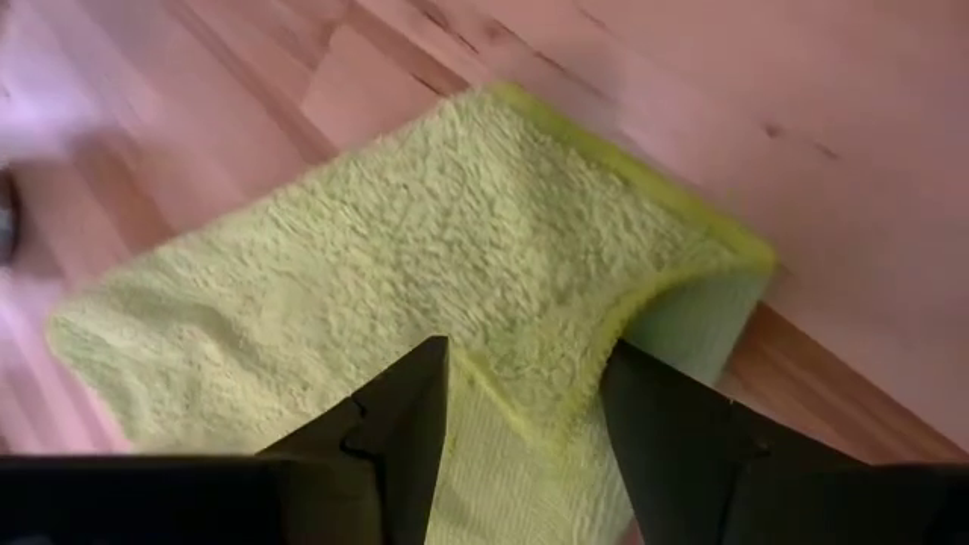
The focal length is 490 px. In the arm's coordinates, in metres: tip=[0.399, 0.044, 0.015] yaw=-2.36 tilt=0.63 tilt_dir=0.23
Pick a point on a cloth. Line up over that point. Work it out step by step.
Cloth: pixel (515, 403)
Spot straight below the gripper: (572, 346)
Error right in the image ≈ -0.012 m
Error up in the image ≈ -0.015 m
Image right, in the arm's axes = (cos(yaw), sin(yaw)) = (cos(-2.36), sin(-2.36)) = (-0.710, -0.704)
Image up, in the arm's axes = (-sin(yaw), cos(yaw)) = (0.704, -0.710)
Move = error right · image right + error up · image up = -0.012 · (-0.710, -0.704) + (-0.015) · (0.704, -0.710) = (-0.002, 0.019) m
Target = tip + move = (0.399, 0.044) + (-0.002, 0.019) = (0.397, 0.063) m
Distance to move = √((-0.002)² + 0.019²) = 0.019 m
Lined up to begin with (within 0.02 m)? 0.019 < 0.02, so yes
